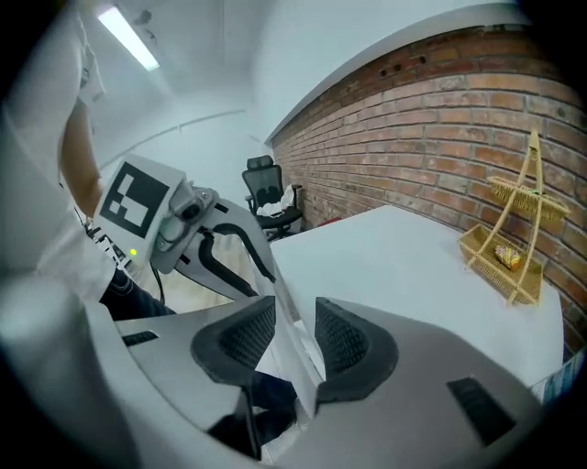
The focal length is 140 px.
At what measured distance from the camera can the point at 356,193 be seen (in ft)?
2.609

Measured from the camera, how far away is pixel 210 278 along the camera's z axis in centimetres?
13.4

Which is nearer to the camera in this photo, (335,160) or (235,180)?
(335,160)

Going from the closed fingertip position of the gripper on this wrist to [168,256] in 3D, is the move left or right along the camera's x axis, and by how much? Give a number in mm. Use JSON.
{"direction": "left", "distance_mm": 117}

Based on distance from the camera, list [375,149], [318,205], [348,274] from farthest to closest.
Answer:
[318,205], [375,149], [348,274]

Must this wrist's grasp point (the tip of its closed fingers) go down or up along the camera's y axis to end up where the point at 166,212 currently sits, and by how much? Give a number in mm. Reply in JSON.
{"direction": "up", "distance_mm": 70}

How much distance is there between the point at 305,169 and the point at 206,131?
2.029 meters

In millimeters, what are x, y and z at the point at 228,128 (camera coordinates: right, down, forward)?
(-1133, -1800, 1953)

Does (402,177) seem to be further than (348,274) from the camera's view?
Yes

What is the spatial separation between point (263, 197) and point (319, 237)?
1432 millimetres

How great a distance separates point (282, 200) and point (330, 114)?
1.129 metres

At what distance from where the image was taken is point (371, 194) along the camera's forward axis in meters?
0.689

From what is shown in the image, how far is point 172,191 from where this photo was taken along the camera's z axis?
92 mm

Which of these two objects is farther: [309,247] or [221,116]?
[221,116]

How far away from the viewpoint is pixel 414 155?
39.9cm

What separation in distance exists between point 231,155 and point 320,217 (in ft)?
6.560

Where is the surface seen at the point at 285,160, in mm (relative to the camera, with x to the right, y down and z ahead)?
(-121, -994, 1799)

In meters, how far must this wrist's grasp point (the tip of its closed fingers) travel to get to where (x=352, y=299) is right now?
0.189

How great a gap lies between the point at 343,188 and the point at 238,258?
1.451 m

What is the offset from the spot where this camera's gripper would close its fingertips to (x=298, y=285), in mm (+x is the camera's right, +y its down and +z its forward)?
(16, 62, 186)

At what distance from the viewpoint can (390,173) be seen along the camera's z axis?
0.536 m

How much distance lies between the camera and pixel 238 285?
0.485 feet

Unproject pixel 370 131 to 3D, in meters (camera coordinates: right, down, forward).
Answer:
(0.365, -0.491, 0.539)

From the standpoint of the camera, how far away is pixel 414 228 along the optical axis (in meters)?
0.391

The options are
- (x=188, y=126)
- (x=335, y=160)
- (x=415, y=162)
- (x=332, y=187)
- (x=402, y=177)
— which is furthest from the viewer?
(x=188, y=126)

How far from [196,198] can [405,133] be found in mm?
693

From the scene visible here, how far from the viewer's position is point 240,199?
251.6 cm
